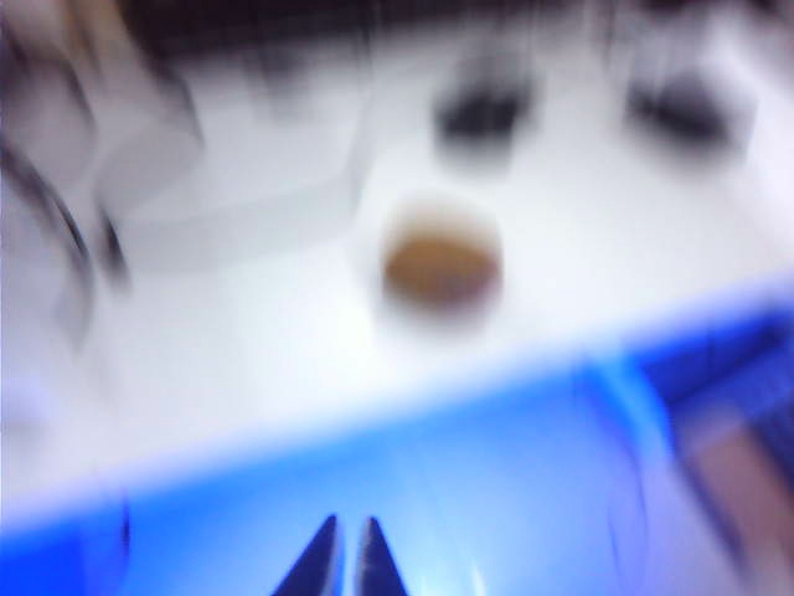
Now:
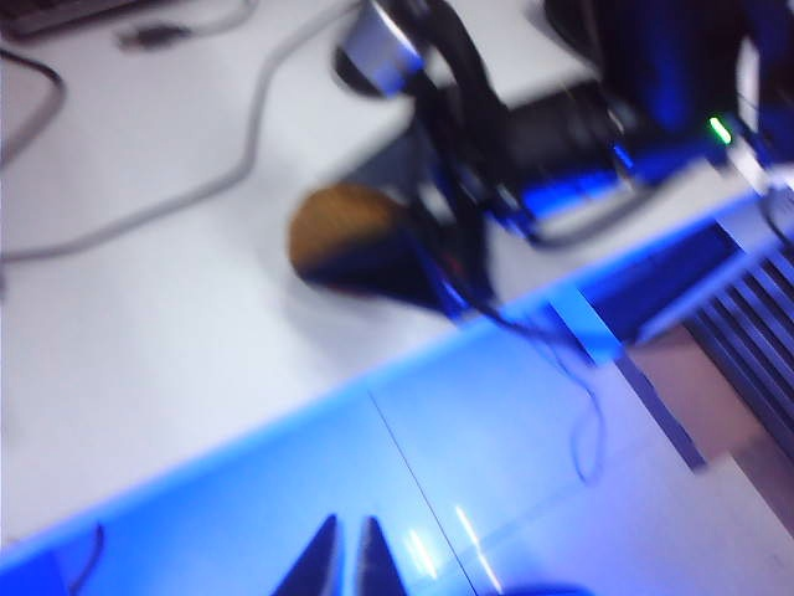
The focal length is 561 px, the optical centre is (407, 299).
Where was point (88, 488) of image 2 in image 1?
[175, 437]
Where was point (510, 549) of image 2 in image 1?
out of view
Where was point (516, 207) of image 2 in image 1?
moved
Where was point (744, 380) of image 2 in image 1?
out of view
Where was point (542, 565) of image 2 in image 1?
out of view
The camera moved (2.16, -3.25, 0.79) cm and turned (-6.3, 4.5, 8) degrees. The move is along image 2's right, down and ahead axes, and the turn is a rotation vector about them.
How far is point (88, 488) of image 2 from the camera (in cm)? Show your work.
Same point in image 1: (175, 437)
Lens distortion: small
Corrected for the turn = (175, 437) rotated by (6.3, -4.5, -8) degrees = (146, 411)
Parallax in y = 411 - 488 = -77 px
Pixels from centre = 411 - 299 = 112 px
Depth = (focal length * move down - pixels from centre * move ahead) / parallax = (561 * (-3.25) - 112 * 0.79) / (-77) = (-1823.25 - 88.48) / (-77) = -1911.73 / (-77) = 24.8 cm
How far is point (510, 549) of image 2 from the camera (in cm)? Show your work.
Same point in image 1: out of view, so can't triangulate
Estimated depth ≈ 98.8 cm
